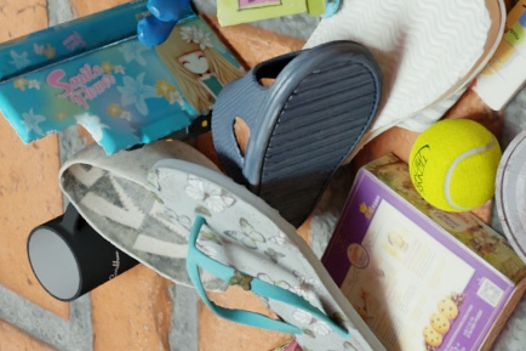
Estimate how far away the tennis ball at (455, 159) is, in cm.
78.3
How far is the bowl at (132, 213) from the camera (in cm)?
97.0
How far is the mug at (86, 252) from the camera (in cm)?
106.8
